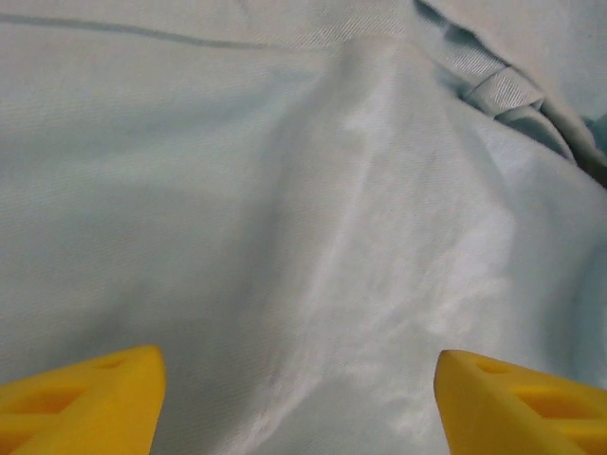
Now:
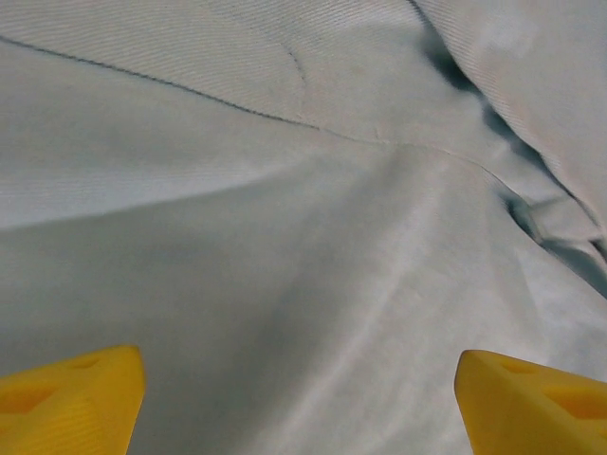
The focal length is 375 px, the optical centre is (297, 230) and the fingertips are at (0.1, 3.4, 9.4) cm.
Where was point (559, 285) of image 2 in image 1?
[518, 153]
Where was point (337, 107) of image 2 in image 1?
[279, 23]
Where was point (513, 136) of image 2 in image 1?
[443, 21]
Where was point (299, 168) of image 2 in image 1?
[255, 84]
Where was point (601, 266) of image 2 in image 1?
[550, 127]
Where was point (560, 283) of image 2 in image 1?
[519, 151]
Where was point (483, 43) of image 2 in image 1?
out of view
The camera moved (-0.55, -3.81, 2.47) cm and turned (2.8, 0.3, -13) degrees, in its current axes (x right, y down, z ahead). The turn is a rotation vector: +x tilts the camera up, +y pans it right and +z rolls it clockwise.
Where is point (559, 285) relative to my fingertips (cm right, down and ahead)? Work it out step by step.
Same point in image 1: (518, 153)
Lens distortion: small
With the camera's turn undone = (518, 153) rotated by (-2.8, -0.3, 13) degrees = (524, 223)
Disparity in y = 223 - 285 = -62 px
Pixels from centre = 223 - 230 = -7 px
Depth = (focal length * move down - pixels from centre * move ahead) / disparity = (375 * (-3.81) - (-7) * 2.47) / (-62) = (-1428.75 - (-17.29)) / (-62) = -1411.46 / (-62) = 22.8 cm
Right of the camera: about 16.2 cm
Down from the camera: about 3.4 cm
Offset = (right, down, depth) - fingertips = (16.2, 3.4, 22.8) - (0.1, 3.4, 9.4) = (16.1, 0.0, 13.4) cm
Between the fingers? no
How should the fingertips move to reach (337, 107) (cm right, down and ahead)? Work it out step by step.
Same point in image 1: (279, 23)
Lens distortion: small
With the camera's turn undone = (279, 23) rotated by (-2.8, -0.3, 13) degrees = (321, 47)
Disparity in y = 47 - 107 = -60 px
Pixels from centre = 47 - 230 = -183 px
Depth = (focal length * move down - pixels from centre * move ahead) / disparity = (375 * (-3.81) - (-183) * 2.47) / (-60) = (-1428.75 - (-452.01)) / (-60) = -976.74 / (-60) = 16.3 cm
Right of the camera = (x - centre x) * depth / focal length = (337 - 297) * 16.3 / 375 = 1.7 cm
Down from the camera = (y - centre y) * depth / focal length = (107 - 230) * 16.3 / 375 = -5.3 cm
Offset = (right, down, depth) - fingertips = (1.7, -5.3, 16.3) - (0.1, 3.4, 9.4) = (1.6, -8.7, 6.9) cm
Between the fingers? no
